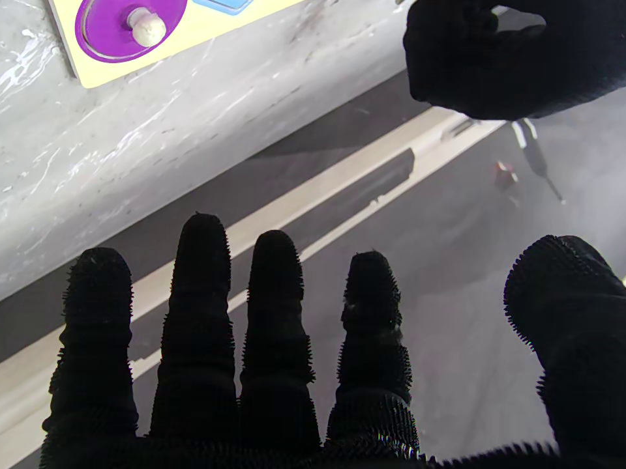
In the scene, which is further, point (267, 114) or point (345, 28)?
point (267, 114)

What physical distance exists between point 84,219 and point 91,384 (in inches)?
11.55

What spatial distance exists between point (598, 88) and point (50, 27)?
25.6cm

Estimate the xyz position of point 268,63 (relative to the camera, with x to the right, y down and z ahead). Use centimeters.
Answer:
(-3.5, -13.2, 27.3)

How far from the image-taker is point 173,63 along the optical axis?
19.1 centimetres

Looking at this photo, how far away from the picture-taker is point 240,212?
20.15 inches

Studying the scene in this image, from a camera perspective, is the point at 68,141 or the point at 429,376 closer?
the point at 68,141

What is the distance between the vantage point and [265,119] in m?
0.407

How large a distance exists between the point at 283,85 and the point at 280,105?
0.057 m

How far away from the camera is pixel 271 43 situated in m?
0.247

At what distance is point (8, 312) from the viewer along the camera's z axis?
360mm

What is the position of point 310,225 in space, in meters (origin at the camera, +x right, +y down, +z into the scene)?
(-0.006, -0.013, 0.564)

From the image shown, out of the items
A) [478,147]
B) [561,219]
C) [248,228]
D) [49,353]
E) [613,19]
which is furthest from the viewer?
[561,219]

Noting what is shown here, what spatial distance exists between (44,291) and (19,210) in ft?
0.700

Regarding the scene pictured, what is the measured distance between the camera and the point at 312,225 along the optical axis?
0.565 metres

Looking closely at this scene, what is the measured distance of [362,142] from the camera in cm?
61.3

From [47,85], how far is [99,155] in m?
0.088

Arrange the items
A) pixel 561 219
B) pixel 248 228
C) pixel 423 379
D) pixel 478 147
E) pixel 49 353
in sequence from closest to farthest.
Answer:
pixel 49 353
pixel 248 228
pixel 423 379
pixel 478 147
pixel 561 219

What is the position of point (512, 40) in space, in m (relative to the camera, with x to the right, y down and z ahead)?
(0.116, -0.114, 0.225)

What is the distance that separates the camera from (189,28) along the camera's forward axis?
6.51 inches

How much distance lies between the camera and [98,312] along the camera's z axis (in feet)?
0.283

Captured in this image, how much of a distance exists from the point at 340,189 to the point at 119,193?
357 mm

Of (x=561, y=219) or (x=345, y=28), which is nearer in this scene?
(x=345, y=28)
